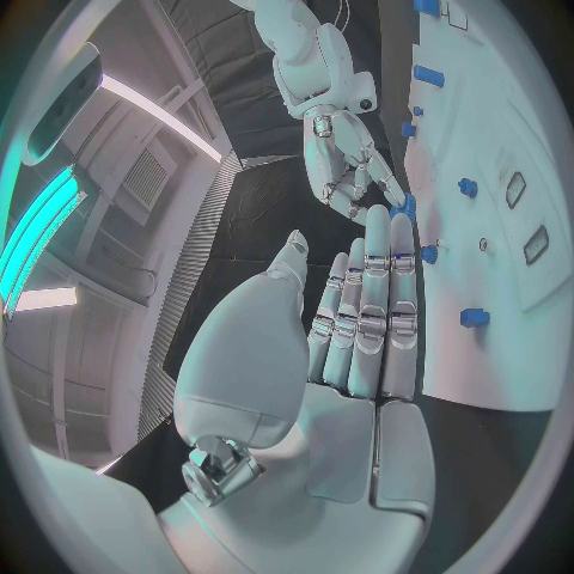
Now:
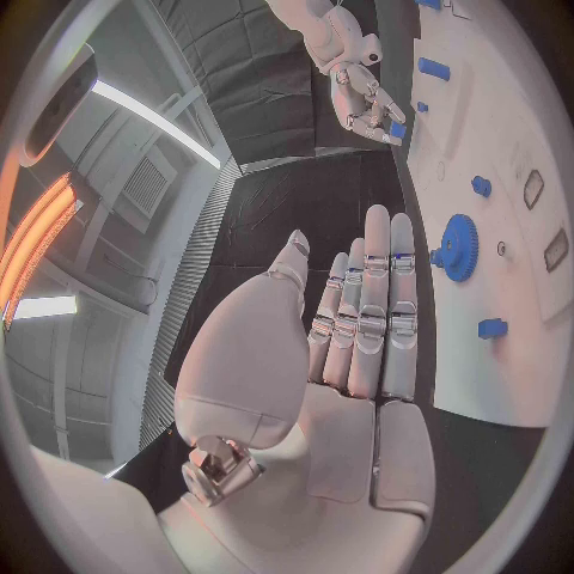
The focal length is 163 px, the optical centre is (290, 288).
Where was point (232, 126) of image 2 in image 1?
[234, 120]
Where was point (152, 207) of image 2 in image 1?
[152, 199]
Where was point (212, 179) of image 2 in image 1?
[212, 173]
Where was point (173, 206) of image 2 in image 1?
[174, 198]
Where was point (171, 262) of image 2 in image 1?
[171, 254]
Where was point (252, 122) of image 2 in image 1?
[254, 117]
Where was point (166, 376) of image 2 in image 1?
[165, 367]
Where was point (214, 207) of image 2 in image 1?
[214, 200]
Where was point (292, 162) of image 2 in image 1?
[293, 157]
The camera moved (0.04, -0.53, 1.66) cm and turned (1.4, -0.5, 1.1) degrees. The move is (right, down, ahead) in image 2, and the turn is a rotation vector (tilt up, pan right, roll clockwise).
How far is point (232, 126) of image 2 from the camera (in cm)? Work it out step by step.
In image 1: (234, 120)
Lens distortion: too large to triangulate
Estimated depth ~ 90.5 cm
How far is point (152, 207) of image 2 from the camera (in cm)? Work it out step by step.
In image 1: (152, 199)
Lens distortion: too large to triangulate
Estimated depth ~ 164.9 cm
